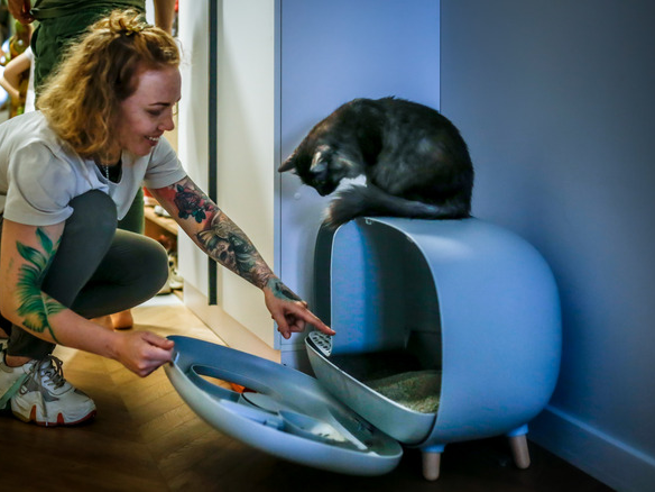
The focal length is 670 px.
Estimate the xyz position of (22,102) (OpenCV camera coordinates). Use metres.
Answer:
(-1.48, -0.70, 3.21)

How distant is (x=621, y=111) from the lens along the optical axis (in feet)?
3.71

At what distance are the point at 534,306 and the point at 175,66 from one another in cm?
71

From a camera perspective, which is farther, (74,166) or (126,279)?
(126,279)

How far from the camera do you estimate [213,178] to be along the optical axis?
196 cm

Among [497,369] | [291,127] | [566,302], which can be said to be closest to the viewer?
[497,369]

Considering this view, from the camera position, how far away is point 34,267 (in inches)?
40.6

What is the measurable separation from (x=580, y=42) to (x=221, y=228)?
749mm

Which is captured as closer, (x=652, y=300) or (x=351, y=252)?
(x=652, y=300)

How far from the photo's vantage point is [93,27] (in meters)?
1.14

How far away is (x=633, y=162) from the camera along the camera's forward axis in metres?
1.11

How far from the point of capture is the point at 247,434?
934 mm

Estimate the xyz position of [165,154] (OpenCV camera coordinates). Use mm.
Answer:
(-322, -182, 1321)

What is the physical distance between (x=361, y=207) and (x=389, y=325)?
345mm

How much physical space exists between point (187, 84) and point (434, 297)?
3.87ft

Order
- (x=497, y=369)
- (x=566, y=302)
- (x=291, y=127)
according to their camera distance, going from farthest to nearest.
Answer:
(x=291, y=127), (x=566, y=302), (x=497, y=369)

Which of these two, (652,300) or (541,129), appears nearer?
(652,300)

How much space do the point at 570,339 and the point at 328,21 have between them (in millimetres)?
852

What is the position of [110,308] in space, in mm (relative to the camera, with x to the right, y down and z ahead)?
(-474, 136, 1446)

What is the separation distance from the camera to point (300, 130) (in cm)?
152

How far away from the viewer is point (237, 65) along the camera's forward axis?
1714mm

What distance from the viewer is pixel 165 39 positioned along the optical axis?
113 cm

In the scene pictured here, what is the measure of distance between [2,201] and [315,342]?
68cm
